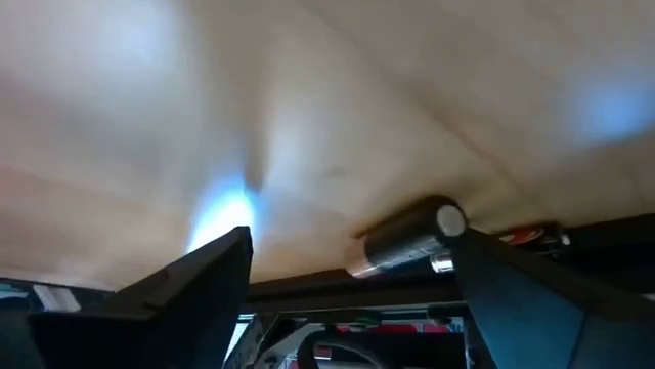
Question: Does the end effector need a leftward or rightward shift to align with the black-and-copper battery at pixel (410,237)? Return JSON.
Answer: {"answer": "right"}

